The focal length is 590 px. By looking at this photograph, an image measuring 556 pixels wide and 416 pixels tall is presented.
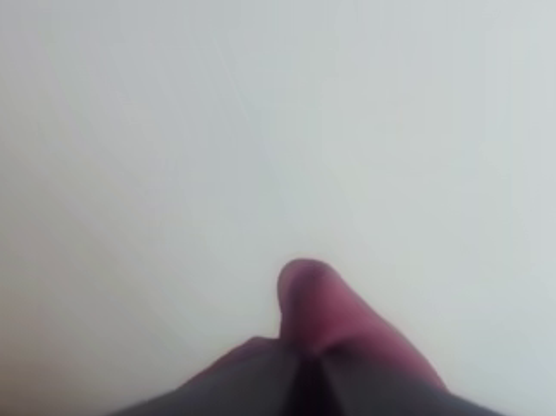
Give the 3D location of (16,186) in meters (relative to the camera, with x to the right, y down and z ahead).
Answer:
(-0.392, -0.032, 0.825)

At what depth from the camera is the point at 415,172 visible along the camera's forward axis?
0.599 m

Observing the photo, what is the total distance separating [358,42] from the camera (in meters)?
0.581

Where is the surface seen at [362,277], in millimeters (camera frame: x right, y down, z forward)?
(94, 79, 658)

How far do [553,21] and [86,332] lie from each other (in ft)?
2.479

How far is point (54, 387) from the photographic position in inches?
36.94

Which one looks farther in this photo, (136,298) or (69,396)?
(69,396)

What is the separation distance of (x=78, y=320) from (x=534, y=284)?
25.37 inches

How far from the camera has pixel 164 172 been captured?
2.345 feet

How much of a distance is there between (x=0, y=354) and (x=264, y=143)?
26.78 inches

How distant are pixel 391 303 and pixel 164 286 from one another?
0.301m

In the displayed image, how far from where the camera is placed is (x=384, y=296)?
25.77 inches

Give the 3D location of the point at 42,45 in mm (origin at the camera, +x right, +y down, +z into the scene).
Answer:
(-319, -217, 731)

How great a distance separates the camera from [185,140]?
2.262 feet

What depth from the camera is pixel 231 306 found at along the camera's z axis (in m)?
0.738

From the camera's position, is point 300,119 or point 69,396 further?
point 69,396

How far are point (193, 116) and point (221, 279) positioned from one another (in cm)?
20.4

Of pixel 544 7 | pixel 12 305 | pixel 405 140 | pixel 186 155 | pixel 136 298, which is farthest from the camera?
pixel 12 305

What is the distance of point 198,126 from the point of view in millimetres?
677

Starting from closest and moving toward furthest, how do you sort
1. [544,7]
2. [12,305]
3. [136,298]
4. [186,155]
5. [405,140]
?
[544,7], [405,140], [186,155], [136,298], [12,305]

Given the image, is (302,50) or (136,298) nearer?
(302,50)

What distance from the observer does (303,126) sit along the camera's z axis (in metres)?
0.630

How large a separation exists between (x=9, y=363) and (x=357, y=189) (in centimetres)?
73.4
